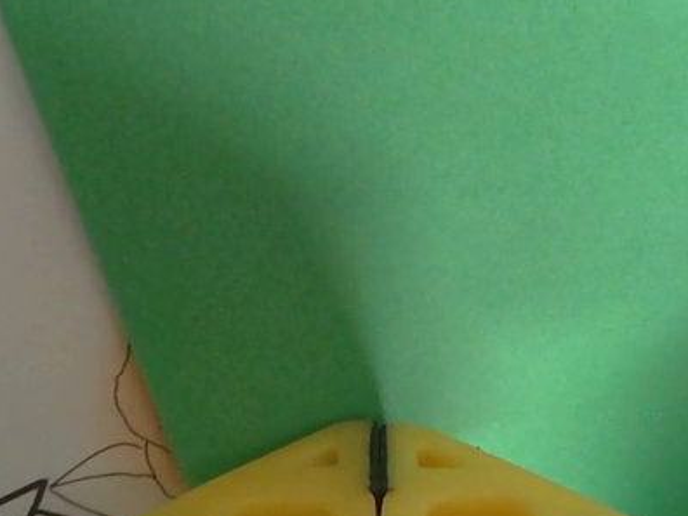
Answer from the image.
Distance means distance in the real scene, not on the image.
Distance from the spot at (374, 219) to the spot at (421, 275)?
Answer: 11 mm
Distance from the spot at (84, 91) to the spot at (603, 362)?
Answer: 91 mm
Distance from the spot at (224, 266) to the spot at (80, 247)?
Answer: 15 mm
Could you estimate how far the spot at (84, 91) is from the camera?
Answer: 65 mm
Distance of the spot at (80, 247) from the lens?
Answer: 70 mm
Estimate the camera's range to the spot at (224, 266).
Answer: 77 mm
